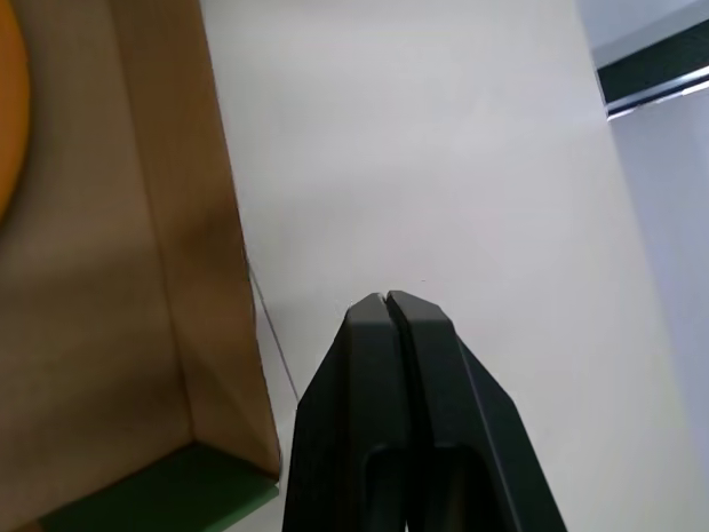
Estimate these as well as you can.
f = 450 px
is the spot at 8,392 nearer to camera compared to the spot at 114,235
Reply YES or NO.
YES

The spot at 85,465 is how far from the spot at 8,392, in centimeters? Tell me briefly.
Just about 2.9 cm.

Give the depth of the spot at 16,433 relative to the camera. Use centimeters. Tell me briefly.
11.9 cm, roughly.

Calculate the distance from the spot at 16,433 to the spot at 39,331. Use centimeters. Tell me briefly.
2.7 cm or so.

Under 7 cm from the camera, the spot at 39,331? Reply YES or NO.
NO

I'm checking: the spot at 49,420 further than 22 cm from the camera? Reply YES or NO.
NO

